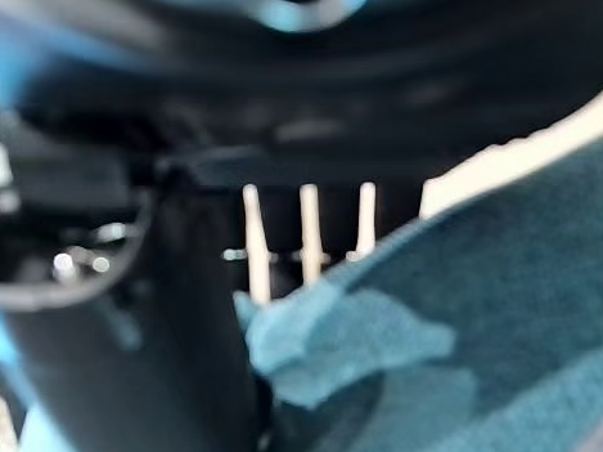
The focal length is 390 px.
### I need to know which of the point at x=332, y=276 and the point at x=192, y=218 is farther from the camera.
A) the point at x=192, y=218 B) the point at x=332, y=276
B

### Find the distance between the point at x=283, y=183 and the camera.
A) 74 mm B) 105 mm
A

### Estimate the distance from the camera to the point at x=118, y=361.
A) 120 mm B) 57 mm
B

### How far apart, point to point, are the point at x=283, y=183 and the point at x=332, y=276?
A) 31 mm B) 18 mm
A

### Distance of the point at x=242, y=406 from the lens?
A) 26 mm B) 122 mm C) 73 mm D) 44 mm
C

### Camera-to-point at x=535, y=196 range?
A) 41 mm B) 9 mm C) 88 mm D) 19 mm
C

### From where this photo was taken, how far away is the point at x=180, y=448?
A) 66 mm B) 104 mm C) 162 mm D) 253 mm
A

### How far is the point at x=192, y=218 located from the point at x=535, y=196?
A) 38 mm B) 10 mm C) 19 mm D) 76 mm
D

